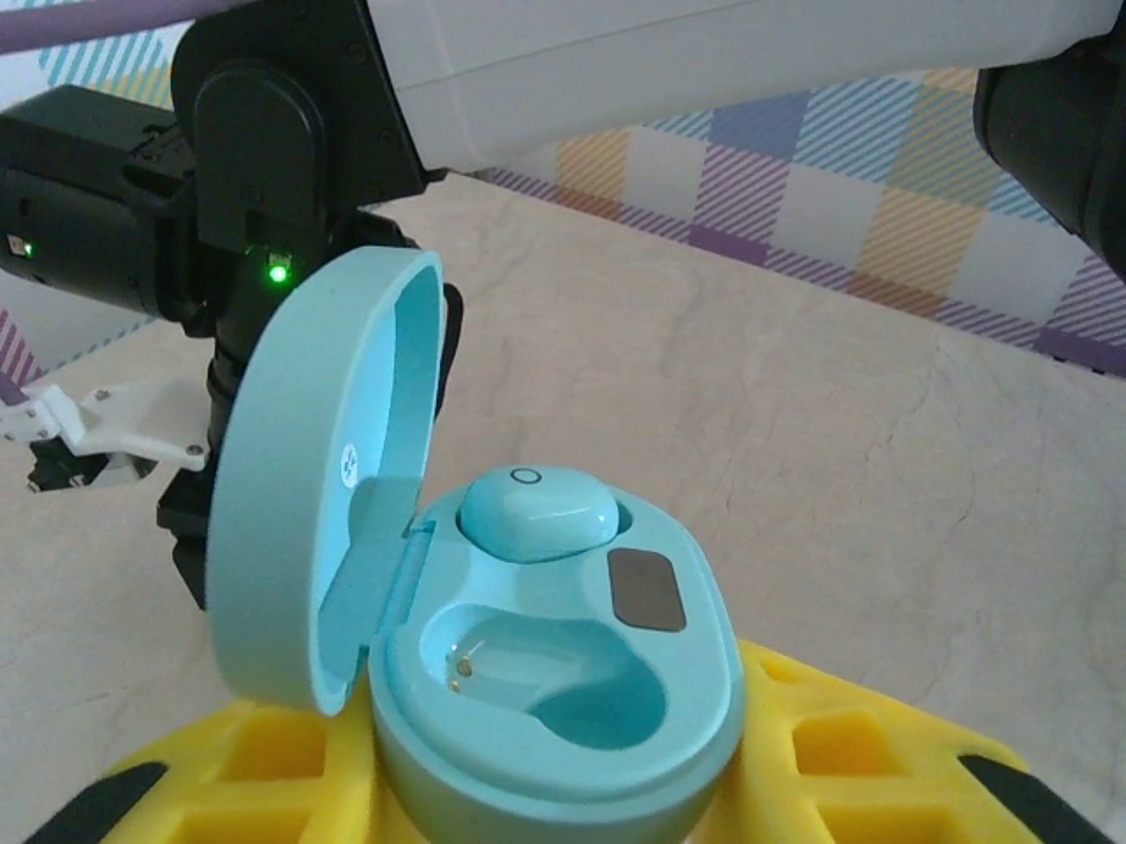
Work out how long the earbud is. (Unit: cm) Number only.

2.1

Which has the larger distance to the camera, the lid or the light-blue charging case?

light-blue charging case

What distance is the earbud from the camera at, in cm? Number only.

8.6

